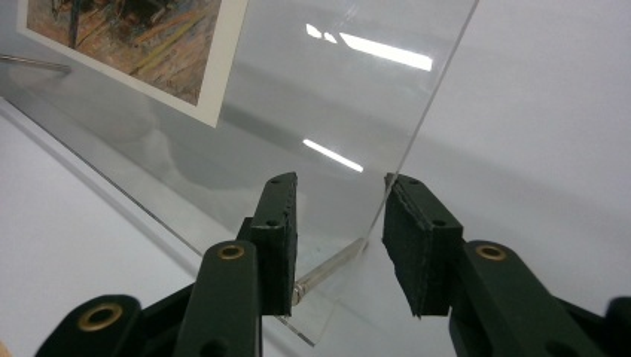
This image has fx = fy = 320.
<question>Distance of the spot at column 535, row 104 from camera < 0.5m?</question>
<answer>Yes</answer>
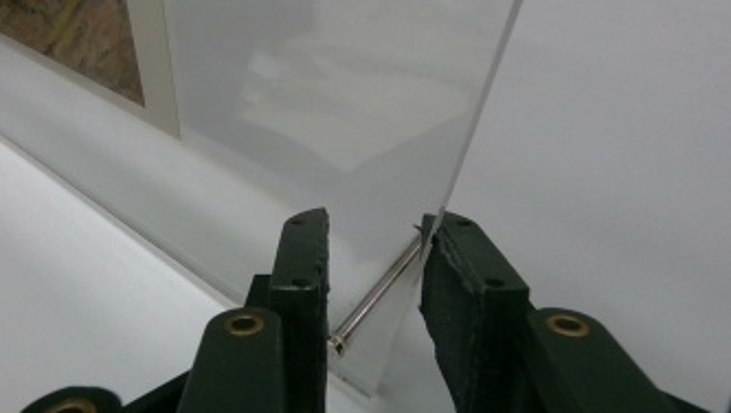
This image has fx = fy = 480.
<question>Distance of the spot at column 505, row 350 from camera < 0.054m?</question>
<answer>No</answer>
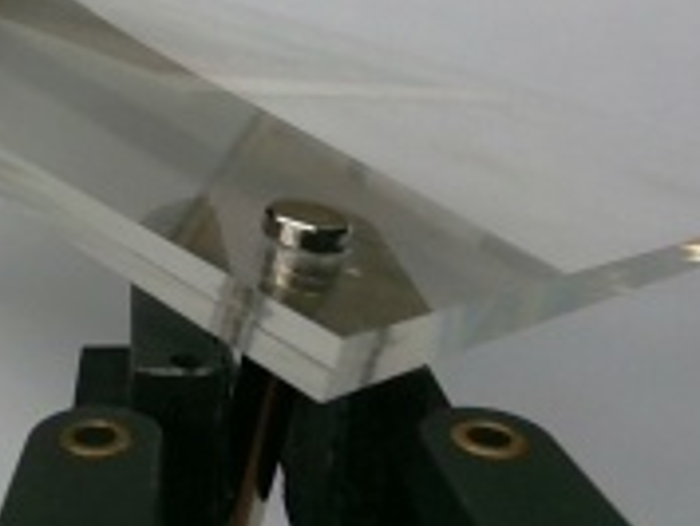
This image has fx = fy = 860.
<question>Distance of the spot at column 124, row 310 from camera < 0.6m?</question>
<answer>Yes</answer>
